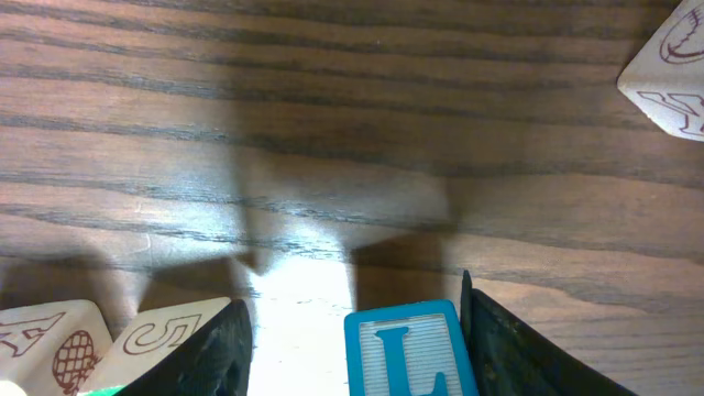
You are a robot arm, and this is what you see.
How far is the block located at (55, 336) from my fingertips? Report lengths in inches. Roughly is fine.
3
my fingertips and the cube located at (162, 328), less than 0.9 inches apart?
No
